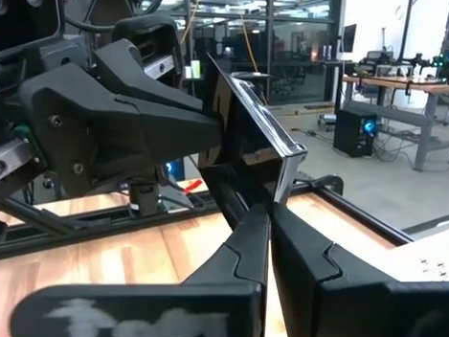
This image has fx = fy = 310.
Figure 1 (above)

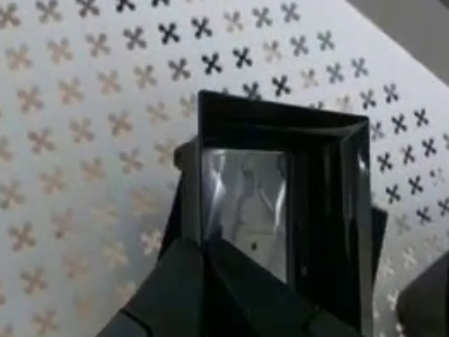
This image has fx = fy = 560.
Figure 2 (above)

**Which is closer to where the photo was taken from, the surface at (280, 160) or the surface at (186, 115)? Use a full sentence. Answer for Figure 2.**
Weighing the surface at (280, 160) against the surface at (186, 115) for camera distance, the nearer is the surface at (280, 160).

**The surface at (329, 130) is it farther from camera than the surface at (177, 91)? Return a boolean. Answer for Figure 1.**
True

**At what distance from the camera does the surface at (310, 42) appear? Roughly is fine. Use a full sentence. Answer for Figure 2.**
The depth of the surface at (310, 42) is 0.2 metres.

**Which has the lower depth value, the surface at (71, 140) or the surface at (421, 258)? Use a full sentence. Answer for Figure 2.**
Of the surface at (421, 258) and the surface at (71, 140), the one nearer the lens is the surface at (71, 140).

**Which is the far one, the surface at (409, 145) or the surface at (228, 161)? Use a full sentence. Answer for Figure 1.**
Of the surface at (409, 145) and the surface at (228, 161), the more distant from the viewpoint is the surface at (409, 145).

